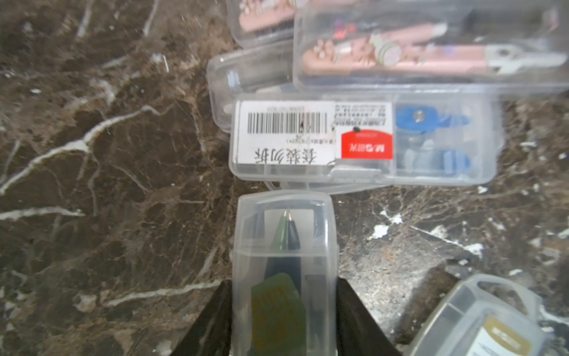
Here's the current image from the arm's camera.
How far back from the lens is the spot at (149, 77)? ~145 mm
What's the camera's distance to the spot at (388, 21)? ~103 mm
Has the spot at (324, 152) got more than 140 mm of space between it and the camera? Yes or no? No
